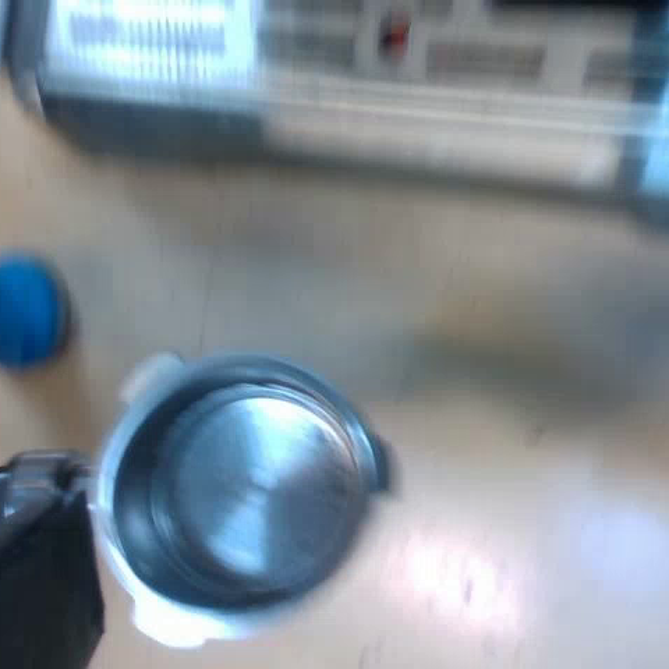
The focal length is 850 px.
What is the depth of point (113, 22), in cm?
30.4
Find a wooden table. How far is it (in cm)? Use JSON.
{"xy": [584, 460], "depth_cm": 29.7}
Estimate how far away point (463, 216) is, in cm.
31.4
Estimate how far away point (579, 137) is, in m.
0.246
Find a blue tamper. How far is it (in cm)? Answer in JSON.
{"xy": [11, 307], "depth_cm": 36.5}
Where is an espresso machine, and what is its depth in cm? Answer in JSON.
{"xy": [375, 96], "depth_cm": 26.8}
